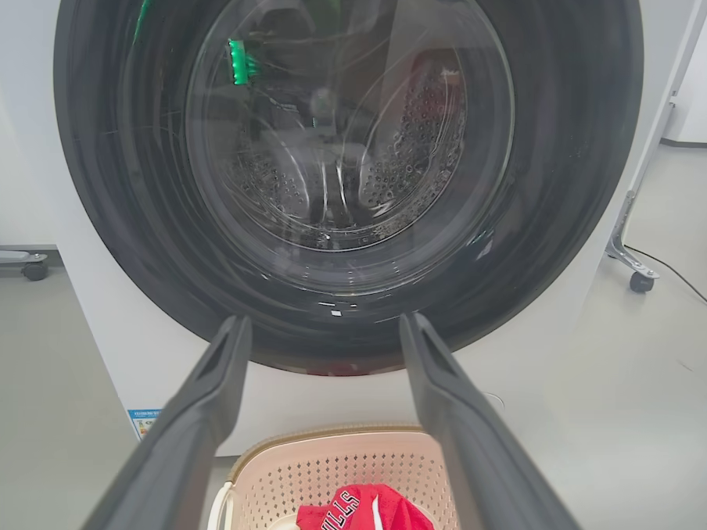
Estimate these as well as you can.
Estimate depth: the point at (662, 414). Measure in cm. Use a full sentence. The distance from the camera to the point at (662, 414) is 67 centimetres.
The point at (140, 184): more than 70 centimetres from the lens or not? no
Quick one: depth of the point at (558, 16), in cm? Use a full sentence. The point at (558, 16) sits 28 centimetres from the camera.
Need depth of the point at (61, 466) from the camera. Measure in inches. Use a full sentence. Looking through the camera, the point at (61, 466) is about 19 inches away.
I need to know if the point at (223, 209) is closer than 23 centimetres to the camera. no
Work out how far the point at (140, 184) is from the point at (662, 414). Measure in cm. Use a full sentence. As the crow flies, the point at (140, 184) to the point at (662, 414) is 84 centimetres.
